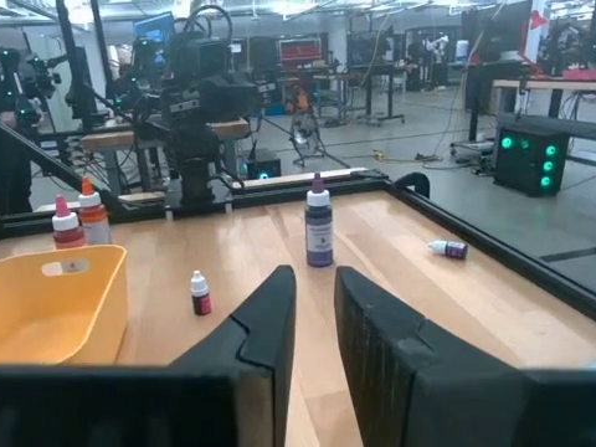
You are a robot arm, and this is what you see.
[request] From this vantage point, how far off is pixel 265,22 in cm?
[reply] 411.4 cm
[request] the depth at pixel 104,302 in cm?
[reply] 31.7 cm
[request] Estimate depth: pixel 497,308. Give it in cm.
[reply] 41.6 cm
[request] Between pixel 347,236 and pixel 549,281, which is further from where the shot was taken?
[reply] pixel 347,236
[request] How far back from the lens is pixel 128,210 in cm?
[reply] 72.4 cm
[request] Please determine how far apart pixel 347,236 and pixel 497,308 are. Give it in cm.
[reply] 24.2 cm
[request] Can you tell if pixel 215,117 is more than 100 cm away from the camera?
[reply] no
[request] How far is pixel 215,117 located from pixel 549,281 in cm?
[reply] 45.6 cm
